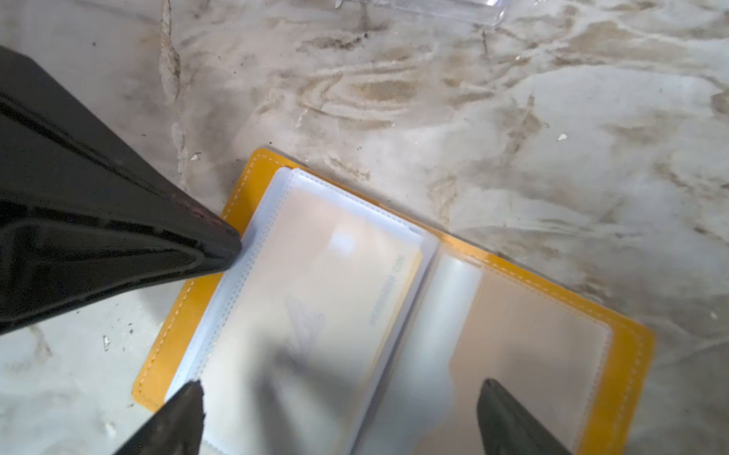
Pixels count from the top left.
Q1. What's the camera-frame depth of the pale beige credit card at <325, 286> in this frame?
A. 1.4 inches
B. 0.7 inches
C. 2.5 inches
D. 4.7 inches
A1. D. 4.7 inches

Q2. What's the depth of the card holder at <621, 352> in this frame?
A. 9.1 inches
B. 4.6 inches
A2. B. 4.6 inches

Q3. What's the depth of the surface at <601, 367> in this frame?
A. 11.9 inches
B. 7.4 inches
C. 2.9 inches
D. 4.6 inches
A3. D. 4.6 inches

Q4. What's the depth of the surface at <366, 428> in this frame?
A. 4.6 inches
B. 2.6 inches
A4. A. 4.6 inches

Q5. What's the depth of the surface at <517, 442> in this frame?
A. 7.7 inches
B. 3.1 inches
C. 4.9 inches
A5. B. 3.1 inches

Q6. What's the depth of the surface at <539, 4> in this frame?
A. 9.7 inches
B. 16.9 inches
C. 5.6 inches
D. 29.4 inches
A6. C. 5.6 inches

